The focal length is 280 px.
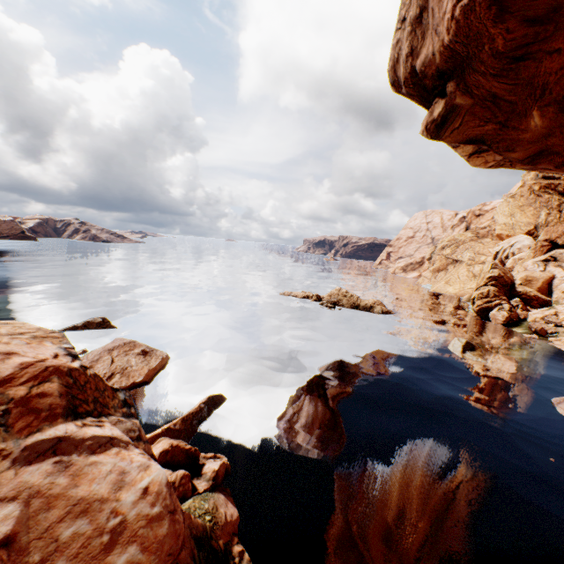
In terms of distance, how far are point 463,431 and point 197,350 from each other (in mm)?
17448

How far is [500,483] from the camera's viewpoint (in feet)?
37.3

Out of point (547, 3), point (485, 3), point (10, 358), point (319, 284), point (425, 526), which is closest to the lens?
point (10, 358)

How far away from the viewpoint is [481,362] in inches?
954

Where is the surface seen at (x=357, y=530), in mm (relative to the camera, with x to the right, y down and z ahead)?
(2390, 7897, 8945)

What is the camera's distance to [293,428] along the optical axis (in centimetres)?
1358

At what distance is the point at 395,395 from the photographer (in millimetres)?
17516

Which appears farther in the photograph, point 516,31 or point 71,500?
point 516,31

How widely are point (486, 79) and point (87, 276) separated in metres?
55.1

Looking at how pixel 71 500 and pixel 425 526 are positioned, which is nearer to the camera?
pixel 71 500

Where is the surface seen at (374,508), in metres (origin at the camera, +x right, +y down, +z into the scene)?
(3.19, 7.85, 9.76)

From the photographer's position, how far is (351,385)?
719 inches

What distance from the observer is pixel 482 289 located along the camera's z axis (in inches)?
1609

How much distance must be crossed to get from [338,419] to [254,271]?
6008cm

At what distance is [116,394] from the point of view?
19.3ft

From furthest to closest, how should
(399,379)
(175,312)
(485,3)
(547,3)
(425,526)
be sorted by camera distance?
(175,312) → (399,379) → (485,3) → (547,3) → (425,526)

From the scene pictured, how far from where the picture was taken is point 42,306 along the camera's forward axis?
29047 millimetres

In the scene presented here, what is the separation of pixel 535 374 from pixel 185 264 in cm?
7098

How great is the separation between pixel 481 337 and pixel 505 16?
94.8 feet

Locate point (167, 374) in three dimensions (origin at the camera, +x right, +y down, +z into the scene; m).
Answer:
(-7.15, 5.77, 17.66)

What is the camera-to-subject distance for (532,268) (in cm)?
4197

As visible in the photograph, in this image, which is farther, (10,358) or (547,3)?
(547,3)

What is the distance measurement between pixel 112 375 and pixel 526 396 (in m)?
25.8
